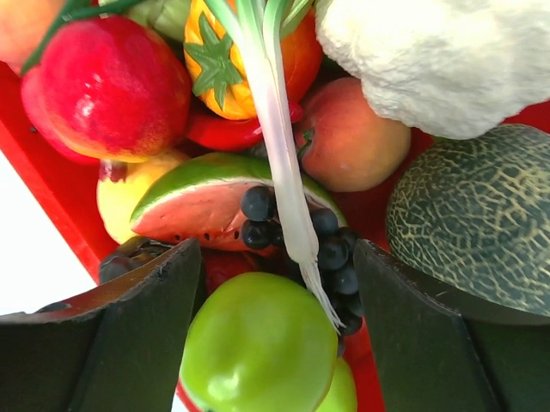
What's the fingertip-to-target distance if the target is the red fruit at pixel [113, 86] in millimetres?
104mm
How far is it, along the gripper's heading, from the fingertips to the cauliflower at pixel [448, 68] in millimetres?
33mm
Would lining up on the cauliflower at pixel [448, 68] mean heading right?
yes
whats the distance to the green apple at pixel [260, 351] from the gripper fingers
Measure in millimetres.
47mm
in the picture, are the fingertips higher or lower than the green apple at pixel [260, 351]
higher
